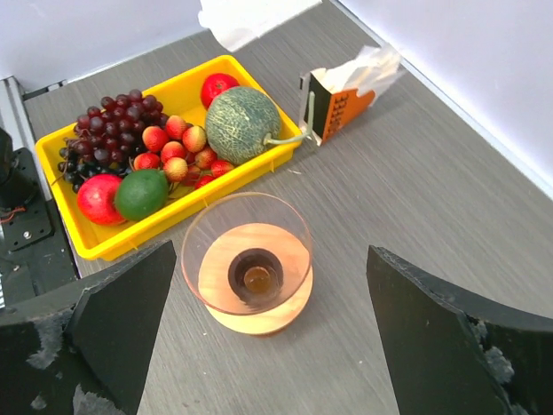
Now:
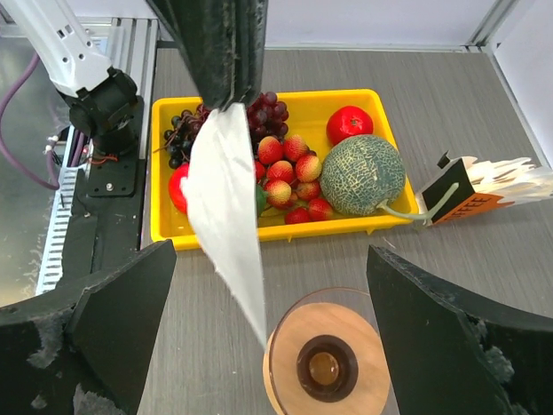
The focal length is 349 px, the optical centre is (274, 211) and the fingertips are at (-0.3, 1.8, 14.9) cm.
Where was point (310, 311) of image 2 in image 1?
[225, 239]
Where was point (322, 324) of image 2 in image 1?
[238, 244]
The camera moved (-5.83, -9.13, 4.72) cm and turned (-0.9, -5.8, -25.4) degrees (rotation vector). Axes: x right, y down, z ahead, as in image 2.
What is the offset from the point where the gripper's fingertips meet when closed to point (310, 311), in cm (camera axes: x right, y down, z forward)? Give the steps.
Same point in image 1: (225, 239)
Lens distortion: small
Corrected for the turn = (225, 239) rotated by (0.9, 5.8, 25.4) degrees = (254, 218)
Parallax in y = 218 − 311 = -93 px
Pixels from centre = 218 − 211 = 7 px
Depth = (focal length × move down − pixels from centre × move ahead) / parallax = (349 × (-9.13) − 7 × 4.72) / (-93) = (-3186.37 − 33.04) / (-93) = -3219.41 / (-93) = 34.6 cm
Right of the camera = (x − centre x) × depth / focal length = (310 − 274) × 34.6 / 349 = 3.6 cm
Down from the camera = (y − centre y) × depth / focal length = (311 − 211) × 34.6 / 349 = 9.9 cm
Offset = (right, down, depth) − fingertips = (3.6, 9.9, 34.6) − (-0.3, 1.8, 14.9) = (3.9, 8.1, 19.7) cm
If I closed now, would that point be between the fingertips? no
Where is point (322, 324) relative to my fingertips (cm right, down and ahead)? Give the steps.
Same point in image 1: (238, 244)
Lens distortion: small
Corrected for the turn = (238, 244) rotated by (0.9, 5.8, 25.4) degrees = (263, 228)
Parallax in y = 228 − 324 = -96 px
Pixels from centre = 228 − 211 = 17 px
Depth = (focal length × move down − pixels from centre × move ahead) / parallax = (349 × (-9.13) − 17 × 4.72) / (-96) = (-3186.37 − 80.24) / (-96) = -3266.61 / (-96) = 34.0 cm
Right of the camera ≈ 4.7 cm
Down from the camera ≈ 11.2 cm
Offset = (right, down, depth) − fingertips = (4.7, 11.2, 34.0) − (-0.3, 1.8, 14.9) = (5.0, 9.4, 19.1) cm
If I closed now, would that point be between the fingertips? no
